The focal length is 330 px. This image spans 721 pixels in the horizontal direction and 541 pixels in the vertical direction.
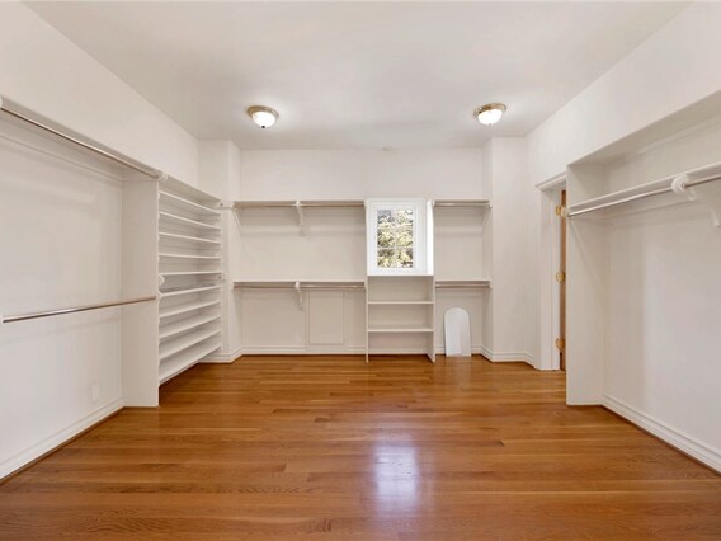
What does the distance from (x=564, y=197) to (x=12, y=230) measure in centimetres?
441

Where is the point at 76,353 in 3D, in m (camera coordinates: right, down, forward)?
(-1.93, 0.57, 2.23)

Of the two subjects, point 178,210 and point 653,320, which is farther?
point 178,210

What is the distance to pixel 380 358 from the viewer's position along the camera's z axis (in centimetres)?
399

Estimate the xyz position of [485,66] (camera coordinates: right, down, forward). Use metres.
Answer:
(0.93, -1.52, 2.43)

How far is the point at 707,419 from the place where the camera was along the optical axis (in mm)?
1851

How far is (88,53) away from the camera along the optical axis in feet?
7.46

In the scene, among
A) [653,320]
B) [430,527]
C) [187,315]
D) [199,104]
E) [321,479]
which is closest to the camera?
[430,527]

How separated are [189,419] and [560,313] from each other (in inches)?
143

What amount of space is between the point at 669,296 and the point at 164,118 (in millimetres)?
4384

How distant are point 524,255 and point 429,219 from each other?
3.84 feet

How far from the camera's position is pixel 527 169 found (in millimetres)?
3753

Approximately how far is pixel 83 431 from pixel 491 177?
4.36 meters

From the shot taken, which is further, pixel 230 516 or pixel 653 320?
pixel 653 320

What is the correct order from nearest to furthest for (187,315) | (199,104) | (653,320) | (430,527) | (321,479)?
(430,527) → (321,479) → (653,320) → (199,104) → (187,315)

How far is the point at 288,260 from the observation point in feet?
13.7

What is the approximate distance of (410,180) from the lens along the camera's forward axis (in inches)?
162

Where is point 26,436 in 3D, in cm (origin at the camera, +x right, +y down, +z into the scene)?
(-191, 95, 187)

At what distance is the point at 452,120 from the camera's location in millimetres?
3289

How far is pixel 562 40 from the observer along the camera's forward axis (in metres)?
2.13

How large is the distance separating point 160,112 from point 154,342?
2164mm

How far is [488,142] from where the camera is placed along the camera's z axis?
12.7 feet
